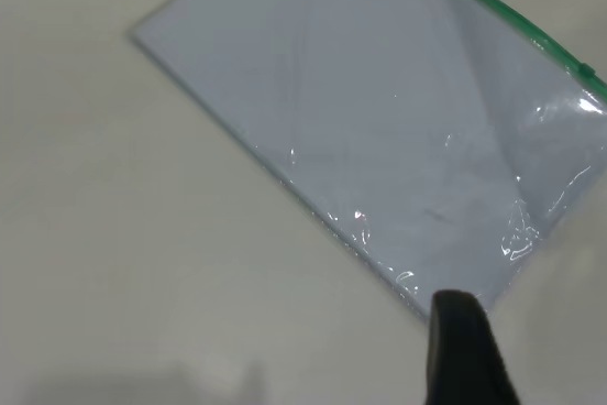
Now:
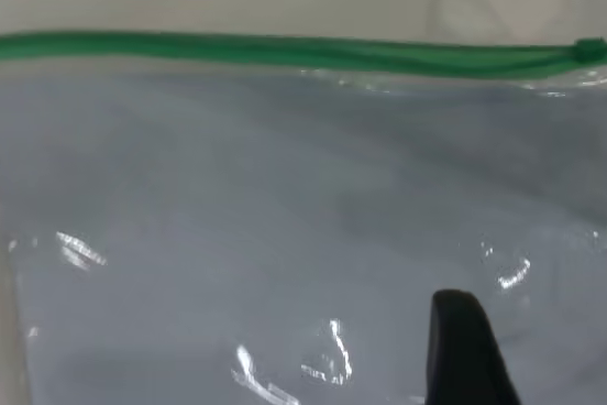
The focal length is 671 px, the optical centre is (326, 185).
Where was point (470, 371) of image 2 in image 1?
on the gripper
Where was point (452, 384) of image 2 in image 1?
on the gripper
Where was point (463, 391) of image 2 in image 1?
on the gripper
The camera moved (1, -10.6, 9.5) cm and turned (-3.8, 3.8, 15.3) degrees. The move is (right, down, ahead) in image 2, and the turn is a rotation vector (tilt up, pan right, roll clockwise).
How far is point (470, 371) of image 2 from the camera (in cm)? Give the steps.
In image 1: it moves with the camera, so can't triangulate
Depth by eye ≈ 9.5 cm
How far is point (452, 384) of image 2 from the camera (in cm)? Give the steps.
In image 1: it moves with the camera, so can't triangulate
Depth by eye ≈ 9.2 cm
